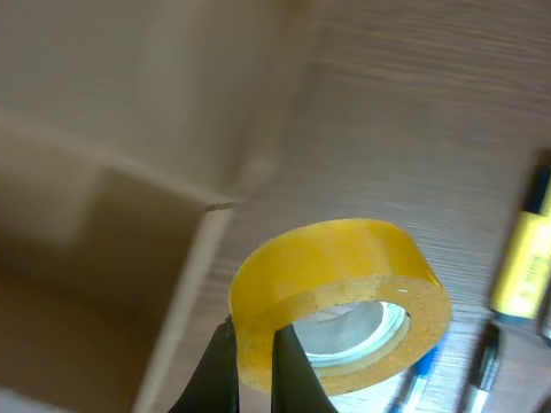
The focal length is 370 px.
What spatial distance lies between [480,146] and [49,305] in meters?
0.32

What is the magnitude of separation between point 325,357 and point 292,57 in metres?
0.19

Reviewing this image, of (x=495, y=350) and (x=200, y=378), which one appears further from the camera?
(x=495, y=350)

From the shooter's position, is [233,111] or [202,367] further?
[233,111]

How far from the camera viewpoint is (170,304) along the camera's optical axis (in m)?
0.28

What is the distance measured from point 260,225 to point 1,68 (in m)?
0.17

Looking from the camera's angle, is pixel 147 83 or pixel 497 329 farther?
pixel 497 329

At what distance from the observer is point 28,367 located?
7.83 inches

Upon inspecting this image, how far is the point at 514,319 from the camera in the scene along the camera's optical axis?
0.28 metres

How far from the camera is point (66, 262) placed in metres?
0.27

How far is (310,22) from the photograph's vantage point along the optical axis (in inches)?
9.32

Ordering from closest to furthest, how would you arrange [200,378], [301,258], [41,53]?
1. [200,378]
2. [301,258]
3. [41,53]

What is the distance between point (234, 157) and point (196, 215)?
110mm

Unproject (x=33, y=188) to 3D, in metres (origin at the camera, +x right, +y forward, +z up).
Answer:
(-0.173, 0.257, 0.013)

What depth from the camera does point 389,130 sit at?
255 millimetres

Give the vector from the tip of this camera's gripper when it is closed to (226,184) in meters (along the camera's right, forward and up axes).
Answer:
(-0.016, 0.067, 0.044)

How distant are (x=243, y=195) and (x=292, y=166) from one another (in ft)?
0.13

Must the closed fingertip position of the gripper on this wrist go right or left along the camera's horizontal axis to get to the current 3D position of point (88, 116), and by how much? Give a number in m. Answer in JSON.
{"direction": "left", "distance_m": 0.076}

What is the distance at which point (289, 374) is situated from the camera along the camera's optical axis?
66 mm

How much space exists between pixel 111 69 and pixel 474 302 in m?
0.29

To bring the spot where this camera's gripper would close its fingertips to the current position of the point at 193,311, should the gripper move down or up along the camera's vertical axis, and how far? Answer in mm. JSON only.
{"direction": "down", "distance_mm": 46}

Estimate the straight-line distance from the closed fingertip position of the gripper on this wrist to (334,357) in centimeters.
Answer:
3.8

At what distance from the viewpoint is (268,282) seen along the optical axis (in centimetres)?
8.9

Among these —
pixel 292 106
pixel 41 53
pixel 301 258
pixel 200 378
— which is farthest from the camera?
pixel 292 106

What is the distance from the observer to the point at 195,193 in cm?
15.9

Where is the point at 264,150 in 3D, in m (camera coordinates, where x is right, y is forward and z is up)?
(-0.008, 0.255, 0.038)

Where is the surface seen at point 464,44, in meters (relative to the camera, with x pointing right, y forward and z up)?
(0.121, 0.243, 0.104)
